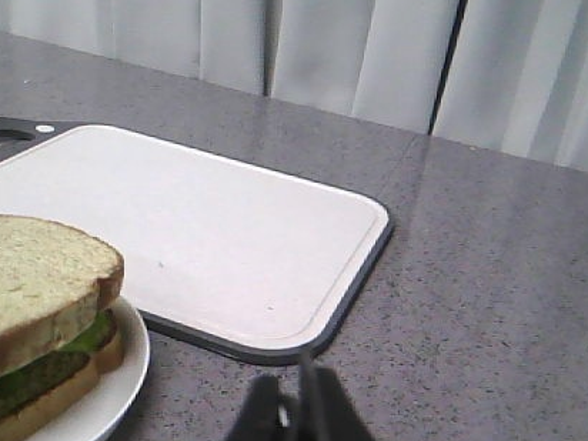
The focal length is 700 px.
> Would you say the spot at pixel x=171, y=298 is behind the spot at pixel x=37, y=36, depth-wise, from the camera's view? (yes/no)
no
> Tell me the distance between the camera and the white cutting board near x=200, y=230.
51.7 centimeters
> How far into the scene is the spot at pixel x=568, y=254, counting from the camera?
57.5 centimeters
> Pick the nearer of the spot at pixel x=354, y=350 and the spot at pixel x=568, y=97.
the spot at pixel x=354, y=350
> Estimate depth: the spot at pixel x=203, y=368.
38.9 centimeters
